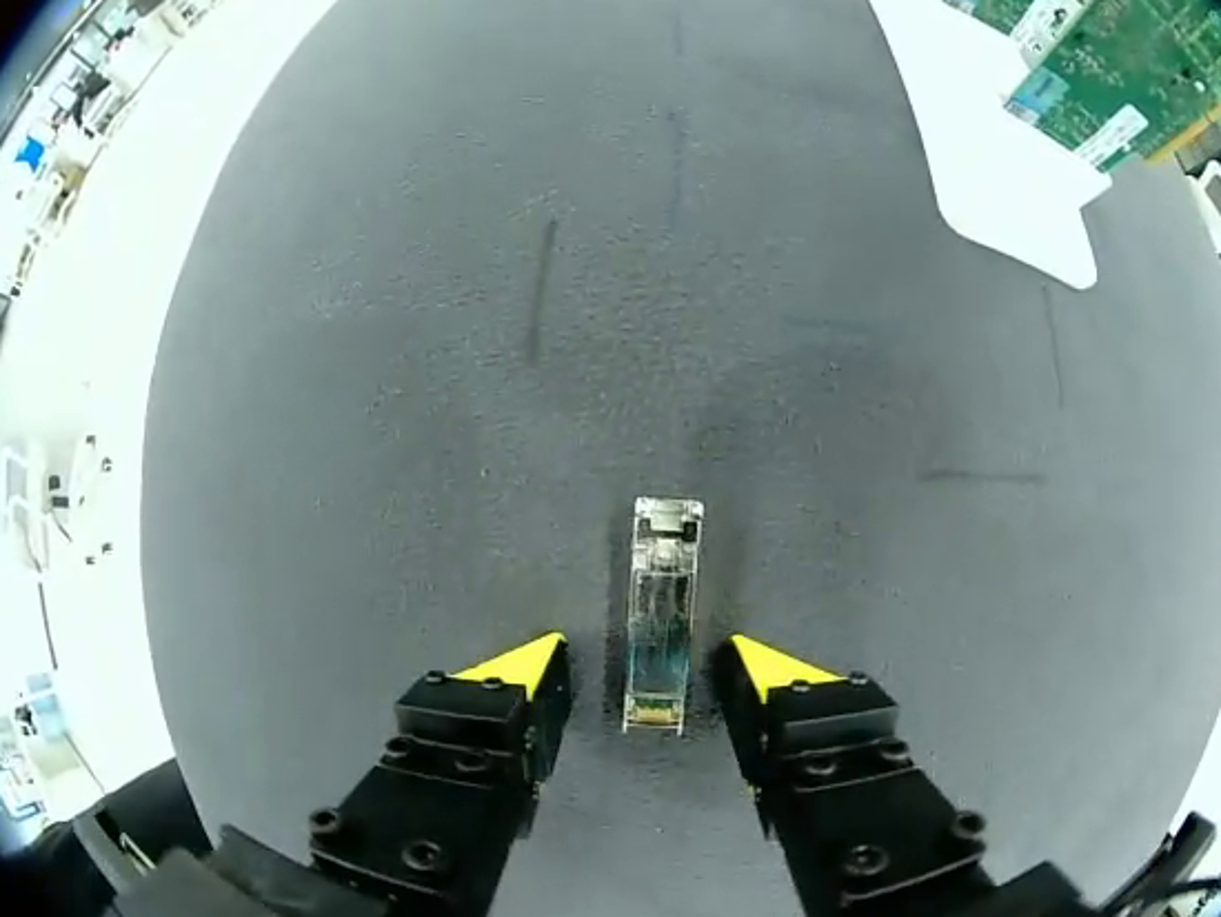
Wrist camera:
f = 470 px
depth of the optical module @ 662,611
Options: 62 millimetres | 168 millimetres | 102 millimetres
102 millimetres
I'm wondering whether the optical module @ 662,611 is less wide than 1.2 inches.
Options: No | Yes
Yes
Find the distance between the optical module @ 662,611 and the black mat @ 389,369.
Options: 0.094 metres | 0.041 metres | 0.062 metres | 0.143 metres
0.094 metres
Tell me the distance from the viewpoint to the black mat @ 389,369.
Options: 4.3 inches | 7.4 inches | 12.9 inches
4.3 inches
